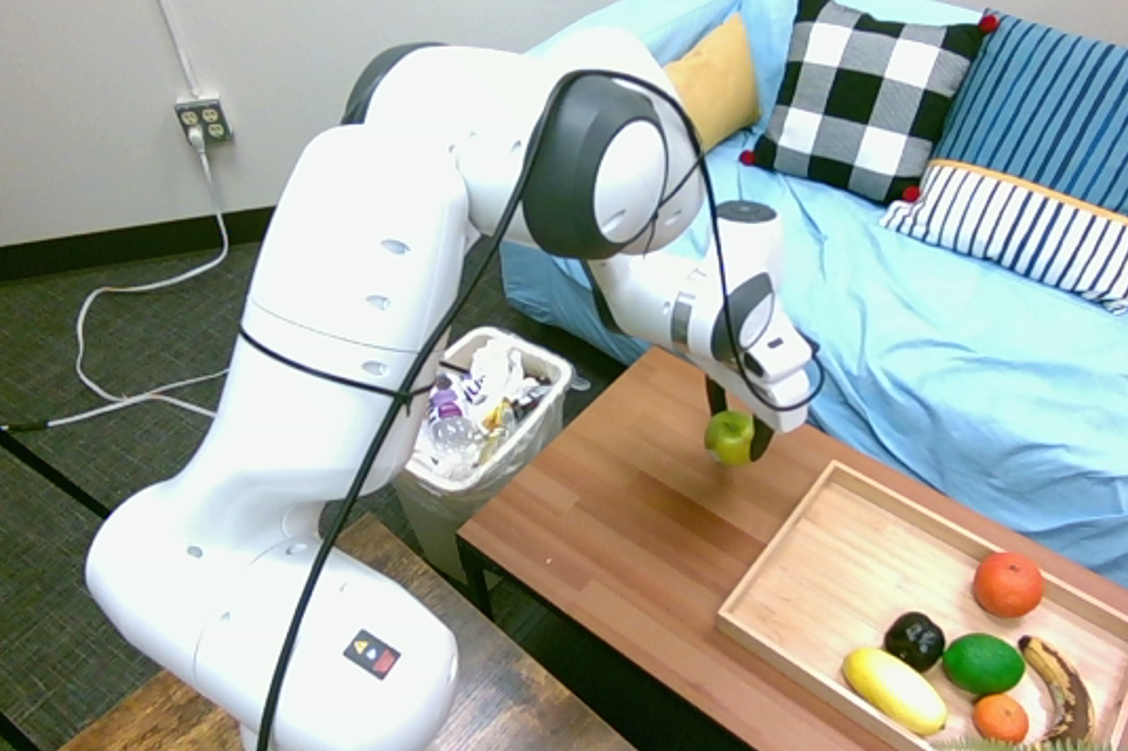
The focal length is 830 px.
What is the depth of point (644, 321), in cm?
87.1
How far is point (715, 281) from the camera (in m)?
0.84
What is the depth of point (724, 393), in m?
1.08
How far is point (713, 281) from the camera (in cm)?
83.7
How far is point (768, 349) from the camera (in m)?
0.93
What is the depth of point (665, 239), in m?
0.66
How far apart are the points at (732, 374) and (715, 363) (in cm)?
3.5
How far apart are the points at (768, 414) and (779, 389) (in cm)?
5.1
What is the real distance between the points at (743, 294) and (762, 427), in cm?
24.5
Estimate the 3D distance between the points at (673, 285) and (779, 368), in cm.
16.5
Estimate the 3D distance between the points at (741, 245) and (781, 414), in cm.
20.9
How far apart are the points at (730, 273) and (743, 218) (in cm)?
6.5
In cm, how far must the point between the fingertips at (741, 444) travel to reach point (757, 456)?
4.2
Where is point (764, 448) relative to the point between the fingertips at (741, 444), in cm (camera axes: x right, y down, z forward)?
2.1, 0.3, -4.4
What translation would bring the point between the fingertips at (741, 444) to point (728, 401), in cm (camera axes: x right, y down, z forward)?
-1.8, -5.6, -0.7
